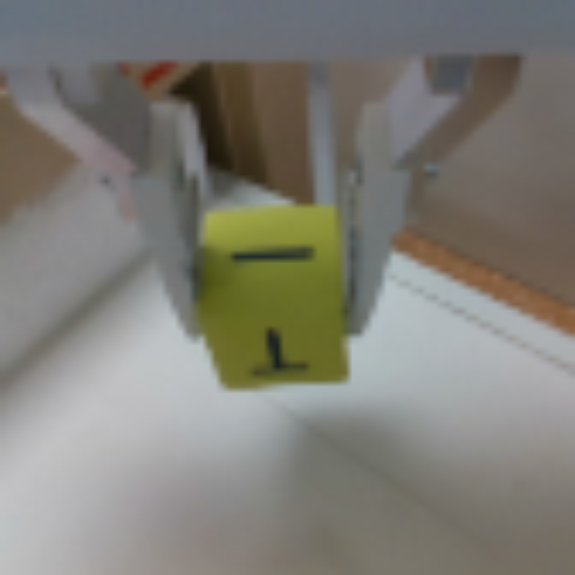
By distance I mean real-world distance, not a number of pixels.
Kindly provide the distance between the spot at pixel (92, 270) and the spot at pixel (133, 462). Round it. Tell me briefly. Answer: roughly 8 centimeters
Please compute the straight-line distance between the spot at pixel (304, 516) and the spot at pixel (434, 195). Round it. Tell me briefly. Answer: ~23 centimeters
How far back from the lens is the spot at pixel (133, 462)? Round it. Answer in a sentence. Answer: Its depth is about 25 centimeters.
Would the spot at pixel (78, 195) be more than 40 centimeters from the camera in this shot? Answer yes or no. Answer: No.
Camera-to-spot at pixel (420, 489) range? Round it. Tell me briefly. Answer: About 24 centimeters.
